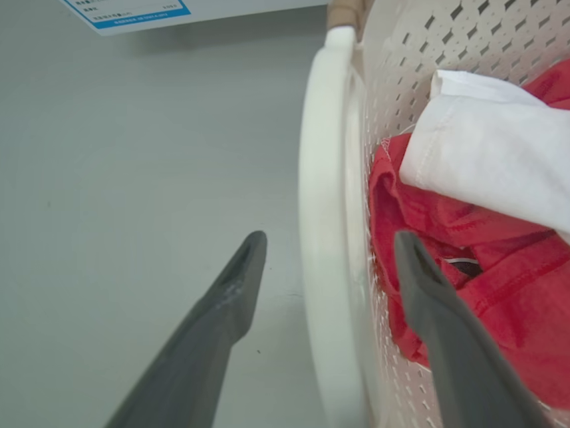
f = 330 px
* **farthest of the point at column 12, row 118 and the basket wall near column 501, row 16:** The point at column 12, row 118
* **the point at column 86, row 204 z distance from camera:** 28.3 cm
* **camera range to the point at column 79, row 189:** 28.6 cm
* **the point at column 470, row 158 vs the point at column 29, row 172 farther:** The point at column 29, row 172
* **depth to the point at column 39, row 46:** 31.7 cm
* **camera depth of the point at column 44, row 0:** 32.3 cm
